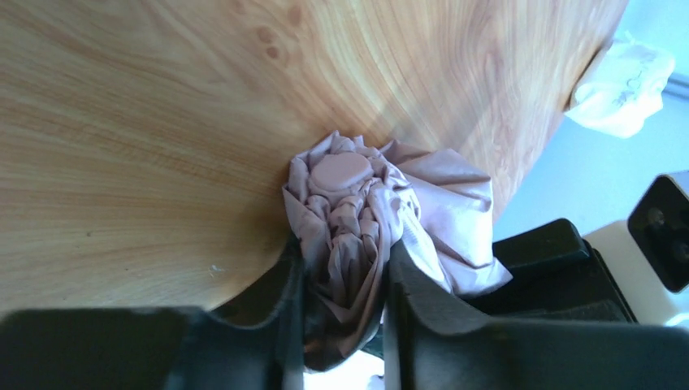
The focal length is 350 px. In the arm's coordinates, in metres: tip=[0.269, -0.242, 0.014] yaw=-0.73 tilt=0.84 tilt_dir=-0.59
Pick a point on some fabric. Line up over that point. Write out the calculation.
Fabric: pixel (371, 197)
Where the gripper would land: (318, 218)
Offset right in the picture ≈ -0.001 m
Offset up in the picture ≈ 0.034 m
Picture right, in the arm's axes = (cos(yaw), sin(yaw)) = (cos(-0.73), sin(-0.73)) = (0.745, -0.667)
Picture up, in the arm's axes = (-sin(yaw), cos(yaw)) = (0.667, 0.745)
Move = offset right × picture right + offset up × picture up = -0.001 × (0.745, -0.667) + 0.034 × (0.667, 0.745) = (0.022, 0.026) m
New position = tip + move = (0.269, -0.242) + (0.022, 0.026) = (0.291, -0.216) m
Distance to move = √(0.022² + 0.026²) = 0.034 m
Lined up before the move (within 0.02 m)? 0.034 ≥ 0.02, so no
